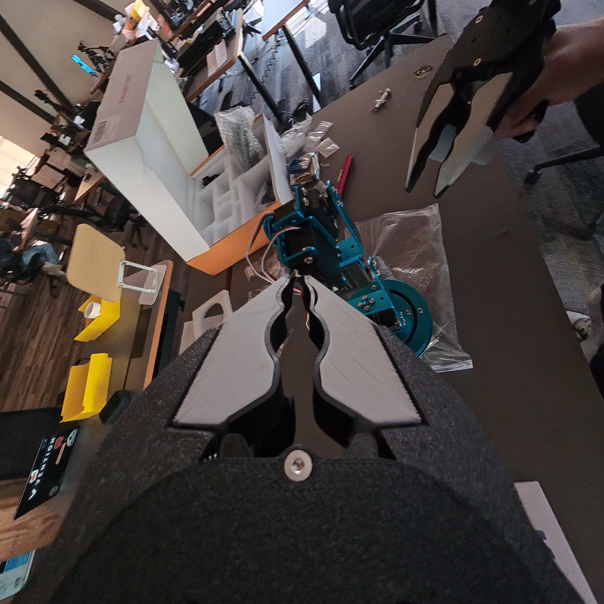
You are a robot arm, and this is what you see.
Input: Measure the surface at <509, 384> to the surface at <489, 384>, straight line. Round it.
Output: They're about 2 cm apart.
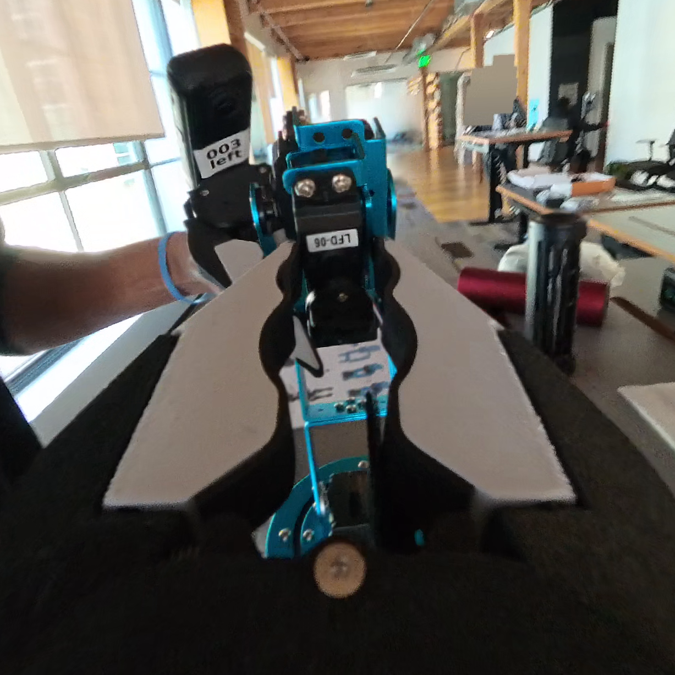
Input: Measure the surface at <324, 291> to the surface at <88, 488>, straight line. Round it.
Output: They're about 9 cm apart.
